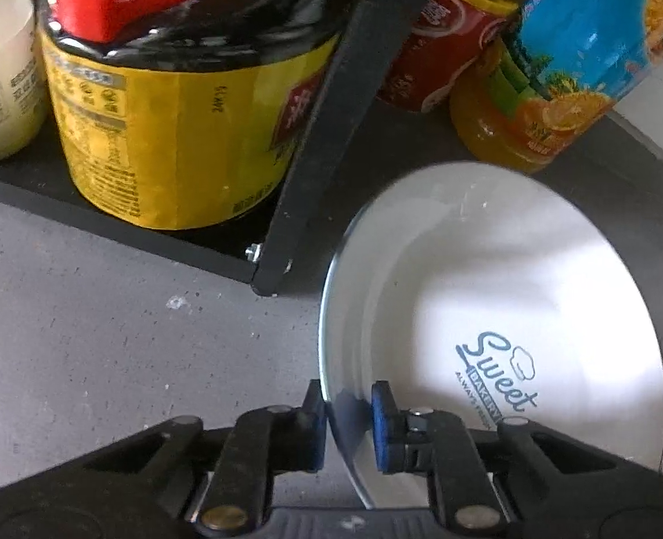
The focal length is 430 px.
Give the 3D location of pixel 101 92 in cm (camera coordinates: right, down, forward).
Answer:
(-6.1, -4.7, 9.5)

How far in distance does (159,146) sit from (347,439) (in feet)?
0.353

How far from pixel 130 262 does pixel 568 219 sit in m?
0.228

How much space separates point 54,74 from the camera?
9.7 centimetres

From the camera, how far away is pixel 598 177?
0.321 metres

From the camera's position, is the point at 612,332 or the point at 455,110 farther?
the point at 455,110

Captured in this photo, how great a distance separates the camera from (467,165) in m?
0.203

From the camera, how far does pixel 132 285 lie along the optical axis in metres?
0.171

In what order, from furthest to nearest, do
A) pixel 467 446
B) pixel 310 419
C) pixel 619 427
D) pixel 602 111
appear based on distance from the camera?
1. pixel 602 111
2. pixel 619 427
3. pixel 310 419
4. pixel 467 446

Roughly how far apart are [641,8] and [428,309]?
187mm

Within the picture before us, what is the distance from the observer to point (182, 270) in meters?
0.182

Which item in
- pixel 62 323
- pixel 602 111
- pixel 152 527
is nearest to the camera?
pixel 152 527

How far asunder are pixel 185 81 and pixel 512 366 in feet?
0.625

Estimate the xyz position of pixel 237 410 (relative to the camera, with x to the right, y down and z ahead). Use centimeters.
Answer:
(-3.9, 5.7, 16.6)

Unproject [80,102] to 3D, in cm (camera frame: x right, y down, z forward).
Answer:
(-7.1, -4.8, 10.1)

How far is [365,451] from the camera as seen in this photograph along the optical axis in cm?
13.7

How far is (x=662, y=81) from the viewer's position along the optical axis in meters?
0.247

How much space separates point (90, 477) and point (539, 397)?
203 mm

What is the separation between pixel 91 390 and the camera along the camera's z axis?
0.149 metres

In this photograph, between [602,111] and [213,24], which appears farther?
[602,111]

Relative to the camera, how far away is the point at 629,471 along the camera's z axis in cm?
6.0

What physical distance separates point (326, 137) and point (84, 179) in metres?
0.099

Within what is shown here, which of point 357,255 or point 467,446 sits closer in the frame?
point 467,446
